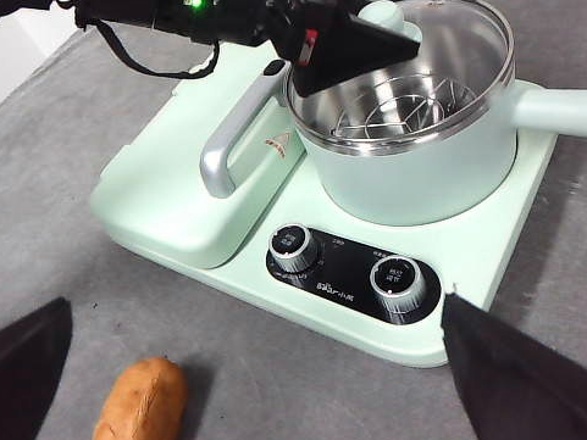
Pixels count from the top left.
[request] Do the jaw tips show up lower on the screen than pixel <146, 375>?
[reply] no
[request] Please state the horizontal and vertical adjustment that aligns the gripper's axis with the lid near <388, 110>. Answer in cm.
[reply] 9.9 cm right and 2.7 cm down
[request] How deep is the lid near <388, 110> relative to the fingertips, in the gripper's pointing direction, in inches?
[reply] about 11.9 in
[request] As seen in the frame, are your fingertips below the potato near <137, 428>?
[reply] no
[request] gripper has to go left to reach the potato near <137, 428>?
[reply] yes
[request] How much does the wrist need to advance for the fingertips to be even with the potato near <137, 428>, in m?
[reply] about 0.196 m
